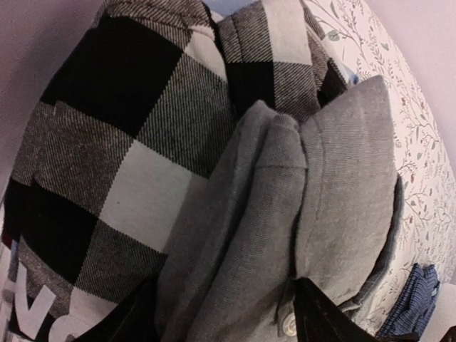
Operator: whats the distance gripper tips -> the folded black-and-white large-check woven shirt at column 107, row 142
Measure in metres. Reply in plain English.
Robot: Measured from the fingertips, the folded black-and-white large-check woven shirt at column 107, row 142 is 0.075 metres away.
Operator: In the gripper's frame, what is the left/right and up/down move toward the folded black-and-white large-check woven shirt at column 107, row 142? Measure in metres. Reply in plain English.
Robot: To line the gripper up with the folded black-and-white large-check woven shirt at column 107, row 142 in its own frame, it should move 0.043 metres left and 0.060 metres up.
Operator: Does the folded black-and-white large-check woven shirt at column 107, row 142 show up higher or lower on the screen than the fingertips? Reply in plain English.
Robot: The folded black-and-white large-check woven shirt at column 107, row 142 is higher in the image.
